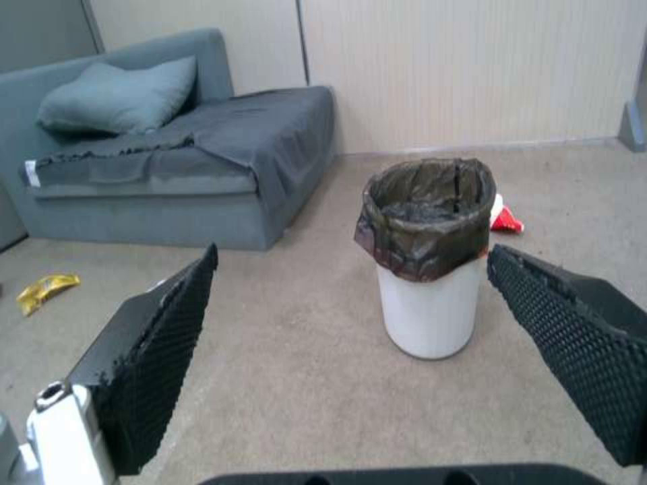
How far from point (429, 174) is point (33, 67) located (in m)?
2.03

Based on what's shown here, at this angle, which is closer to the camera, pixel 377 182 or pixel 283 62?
pixel 377 182

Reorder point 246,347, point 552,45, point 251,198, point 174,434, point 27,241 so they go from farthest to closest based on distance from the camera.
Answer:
point 27,241 > point 552,45 > point 251,198 > point 246,347 > point 174,434

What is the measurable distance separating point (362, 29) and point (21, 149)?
1.59 meters

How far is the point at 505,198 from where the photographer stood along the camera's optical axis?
3.715 ft

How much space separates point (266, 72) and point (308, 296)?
1135 mm

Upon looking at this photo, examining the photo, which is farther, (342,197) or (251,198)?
(342,197)

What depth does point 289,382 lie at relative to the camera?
0.69 metres

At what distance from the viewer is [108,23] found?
6.137ft

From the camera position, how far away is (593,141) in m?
1.37

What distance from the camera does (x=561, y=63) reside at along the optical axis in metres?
1.31

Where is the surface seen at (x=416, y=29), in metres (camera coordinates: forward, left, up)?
(1.417, -0.403, 0.706)

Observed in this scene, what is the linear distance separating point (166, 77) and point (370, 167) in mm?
1013

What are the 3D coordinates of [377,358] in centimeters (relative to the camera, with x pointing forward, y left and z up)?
(70.6, -11.5, -17.5)

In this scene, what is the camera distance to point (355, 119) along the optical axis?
1.67 metres

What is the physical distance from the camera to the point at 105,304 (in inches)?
41.64

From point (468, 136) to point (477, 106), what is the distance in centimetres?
10.9

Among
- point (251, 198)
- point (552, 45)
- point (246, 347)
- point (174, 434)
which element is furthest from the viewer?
point (552, 45)

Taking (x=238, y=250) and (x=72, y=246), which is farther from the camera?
(x=72, y=246)

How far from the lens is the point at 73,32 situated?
1827 millimetres

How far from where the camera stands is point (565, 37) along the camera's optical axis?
127.3 centimetres

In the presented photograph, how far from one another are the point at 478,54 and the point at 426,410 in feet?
4.07

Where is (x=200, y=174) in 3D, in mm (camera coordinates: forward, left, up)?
(1063, 393, 178)
